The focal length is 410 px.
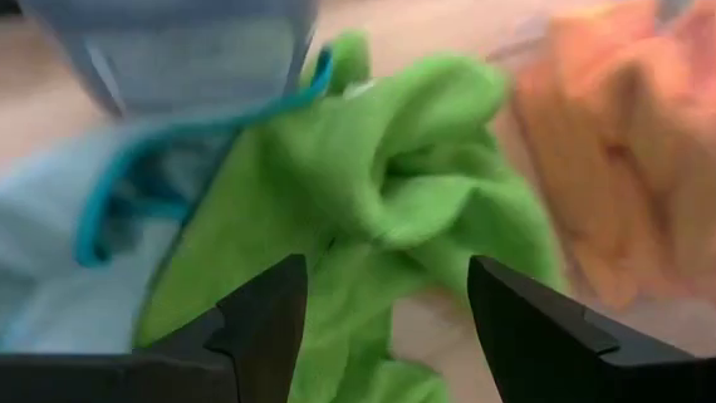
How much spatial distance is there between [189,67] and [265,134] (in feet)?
0.14

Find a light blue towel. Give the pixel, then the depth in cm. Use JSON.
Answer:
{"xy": [38, 265], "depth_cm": 13.9}

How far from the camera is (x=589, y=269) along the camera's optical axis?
10.68 inches

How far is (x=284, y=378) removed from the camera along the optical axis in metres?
0.08

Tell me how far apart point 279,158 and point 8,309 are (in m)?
0.12

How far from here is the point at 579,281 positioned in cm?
27.6

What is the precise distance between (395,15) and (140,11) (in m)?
0.19

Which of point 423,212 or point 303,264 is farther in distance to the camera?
point 423,212

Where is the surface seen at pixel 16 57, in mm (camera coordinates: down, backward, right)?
(-71, -198, -168)

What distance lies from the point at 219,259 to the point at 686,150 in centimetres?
22.1

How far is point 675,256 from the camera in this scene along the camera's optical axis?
22.1 centimetres

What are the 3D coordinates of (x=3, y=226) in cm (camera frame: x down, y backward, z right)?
(0.8, -13.2, -11.7)

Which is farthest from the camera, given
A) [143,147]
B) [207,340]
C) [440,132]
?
[440,132]

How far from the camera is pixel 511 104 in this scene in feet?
0.91

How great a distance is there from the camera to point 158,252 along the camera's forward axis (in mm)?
159

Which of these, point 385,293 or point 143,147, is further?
point 385,293

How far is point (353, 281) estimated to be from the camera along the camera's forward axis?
0.20 metres

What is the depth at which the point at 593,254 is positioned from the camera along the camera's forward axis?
265mm

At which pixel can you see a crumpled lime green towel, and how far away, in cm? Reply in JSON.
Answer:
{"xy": [390, 191], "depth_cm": 17.6}
